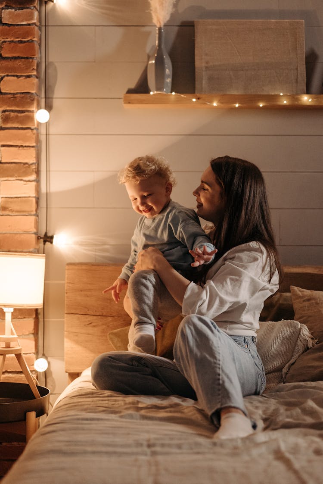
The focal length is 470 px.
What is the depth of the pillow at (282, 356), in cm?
178.2
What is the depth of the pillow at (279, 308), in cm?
208.8
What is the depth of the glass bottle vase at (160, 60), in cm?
247.1
